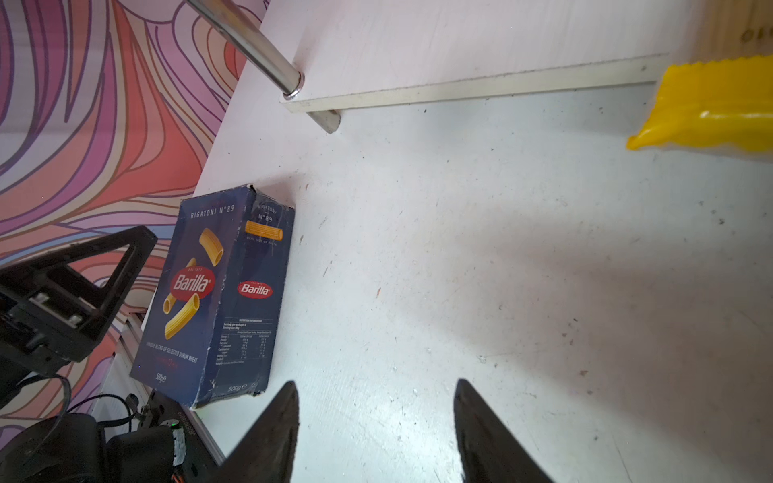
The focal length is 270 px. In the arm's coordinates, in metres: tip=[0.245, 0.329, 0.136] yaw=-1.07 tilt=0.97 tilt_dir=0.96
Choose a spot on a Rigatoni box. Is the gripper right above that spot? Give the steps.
Rigatoni box: at (205, 353)
Where the gripper would land: (461, 372)
Gap right in the image ≈ -0.200 m
Gap up in the image ≈ 0.012 m
Image right, in the arm's axes = (cos(yaw), sin(yaw)) = (cos(-1.07), sin(-1.07)) = (0.480, -0.877)
Image up, in the arm's axes = (-sin(yaw), cos(yaw)) = (0.877, 0.480)
Move = gap right × image right + gap up × image up = -0.200 × (0.480, -0.877) + 0.012 × (0.877, 0.480) = (-0.085, 0.181) m
Target = tip + move = (0.245, 0.329) + (-0.085, 0.181) = (0.160, 0.510) m
Length of the move = √((-0.085)² + 0.181²) = 0.200 m
Lined up (within 0.02 m)? 0.200 ≥ 0.02, so no
